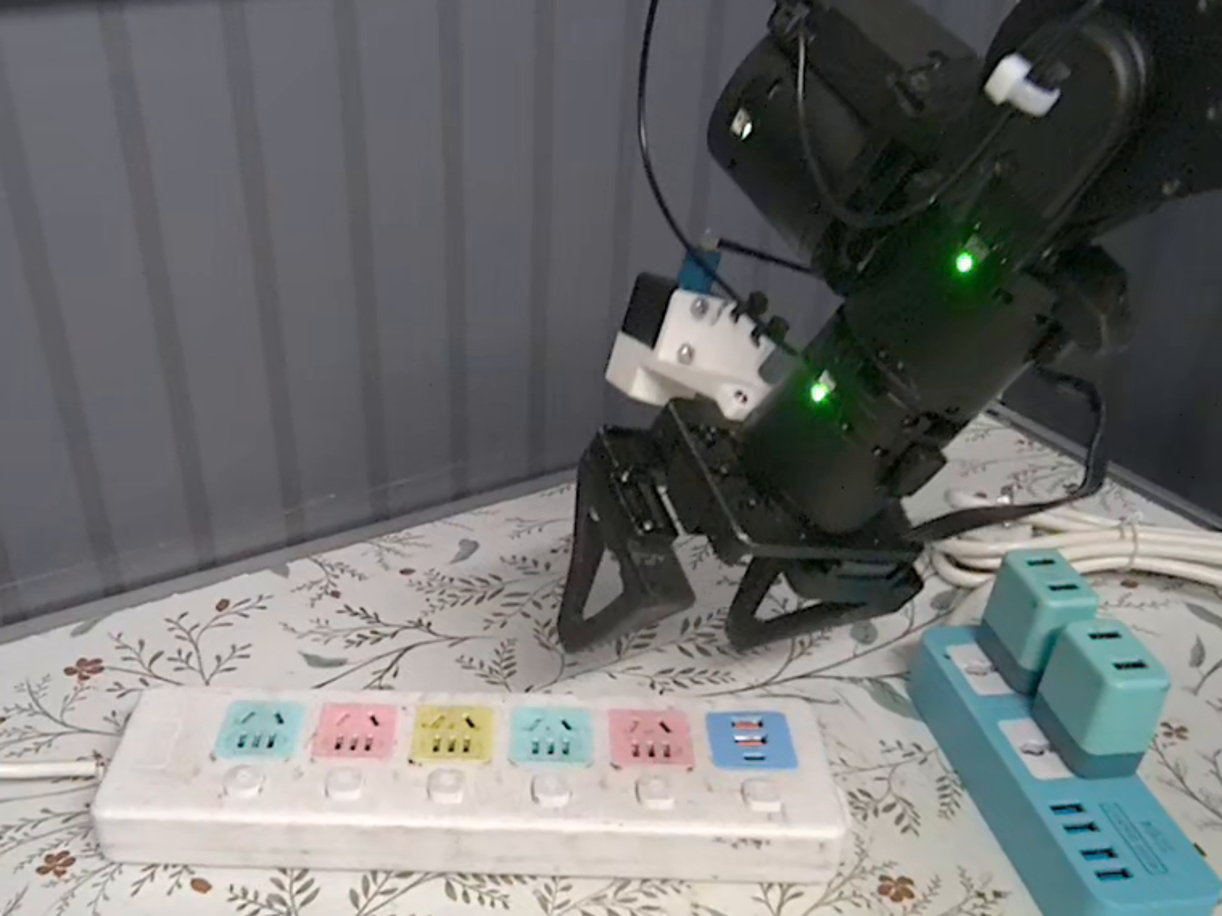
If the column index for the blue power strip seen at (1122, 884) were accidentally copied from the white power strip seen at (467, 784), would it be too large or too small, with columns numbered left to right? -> too small
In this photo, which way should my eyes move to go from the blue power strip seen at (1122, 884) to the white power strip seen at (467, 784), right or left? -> left
